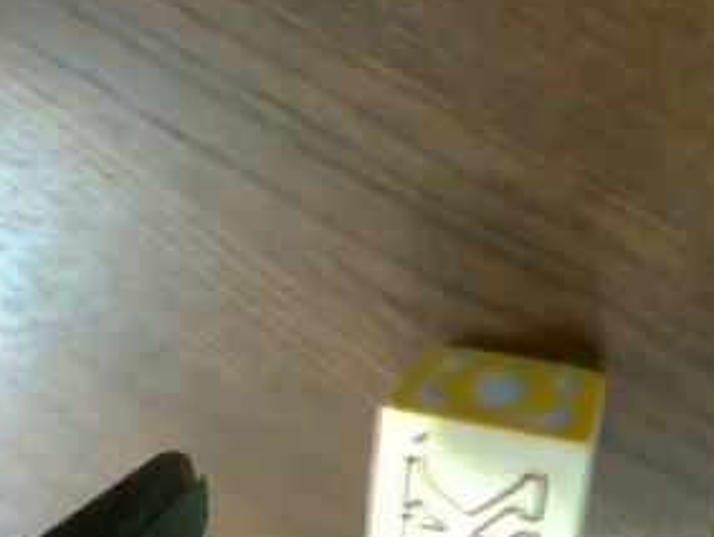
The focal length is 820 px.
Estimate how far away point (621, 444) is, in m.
0.14
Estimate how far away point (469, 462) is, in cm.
11.4
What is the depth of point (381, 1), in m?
0.14
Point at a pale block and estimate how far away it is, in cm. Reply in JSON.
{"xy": [489, 419], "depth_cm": 11.5}
